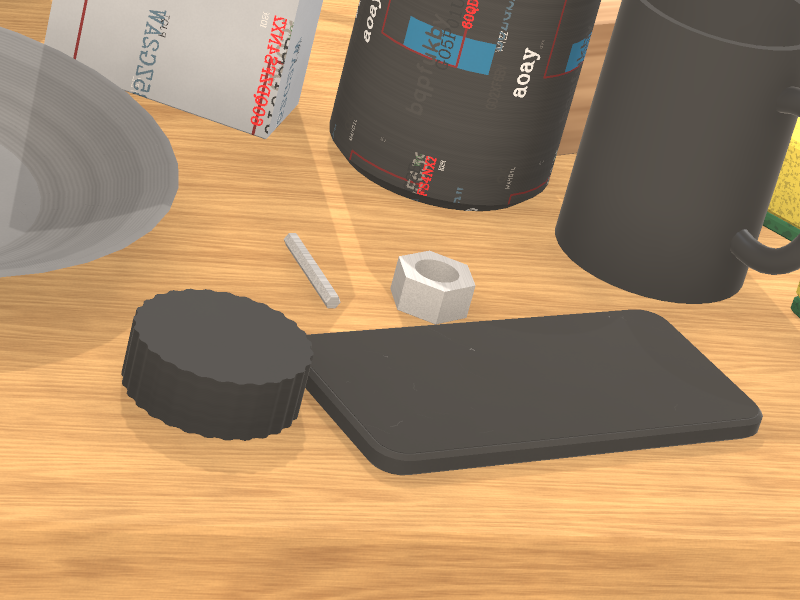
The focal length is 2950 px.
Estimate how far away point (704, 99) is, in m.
1.06
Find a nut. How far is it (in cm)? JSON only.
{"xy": [432, 287], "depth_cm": 103.2}
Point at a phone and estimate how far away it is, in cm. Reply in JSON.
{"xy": [523, 390], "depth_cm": 99.3}
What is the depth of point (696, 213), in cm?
107.8
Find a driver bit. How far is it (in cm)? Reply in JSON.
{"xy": [312, 271], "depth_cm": 104.1}
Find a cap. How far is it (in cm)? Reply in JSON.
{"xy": [216, 364], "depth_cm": 93.4}
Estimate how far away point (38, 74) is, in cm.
109.6
